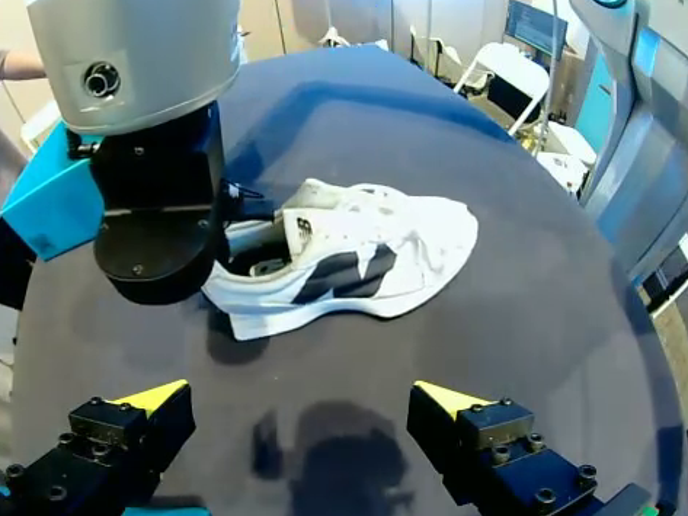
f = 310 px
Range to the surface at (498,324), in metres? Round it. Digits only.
0.31
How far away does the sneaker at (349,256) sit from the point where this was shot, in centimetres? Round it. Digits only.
26
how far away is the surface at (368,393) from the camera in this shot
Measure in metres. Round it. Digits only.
0.27
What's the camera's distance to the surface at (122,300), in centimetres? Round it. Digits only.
32
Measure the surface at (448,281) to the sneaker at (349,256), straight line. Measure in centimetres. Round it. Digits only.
14
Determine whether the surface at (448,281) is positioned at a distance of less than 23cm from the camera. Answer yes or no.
no
